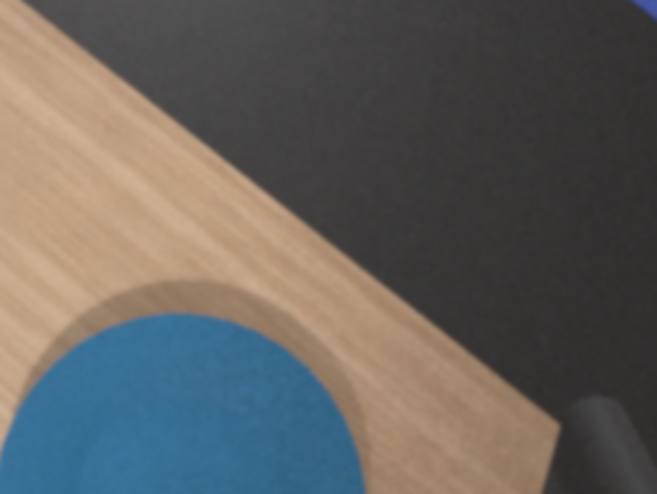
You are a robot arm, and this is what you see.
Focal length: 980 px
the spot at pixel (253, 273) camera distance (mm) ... 429
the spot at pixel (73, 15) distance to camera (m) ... 0.446
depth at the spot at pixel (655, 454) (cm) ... 44.6
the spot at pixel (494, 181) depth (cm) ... 46.8
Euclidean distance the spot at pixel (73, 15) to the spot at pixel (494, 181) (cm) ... 21.2
